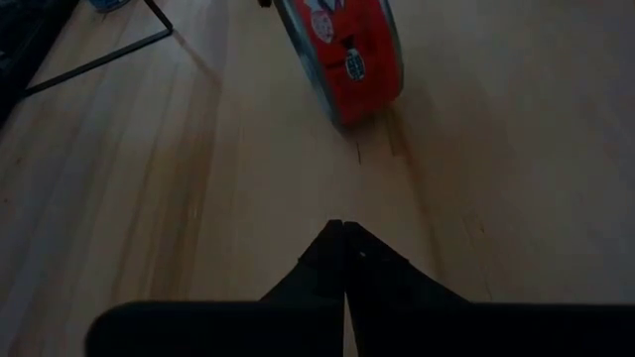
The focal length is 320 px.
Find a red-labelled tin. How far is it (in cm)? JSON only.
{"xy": [342, 31], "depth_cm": 11.3}
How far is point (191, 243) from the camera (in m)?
0.171
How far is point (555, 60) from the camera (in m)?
0.151
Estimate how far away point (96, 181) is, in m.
0.227
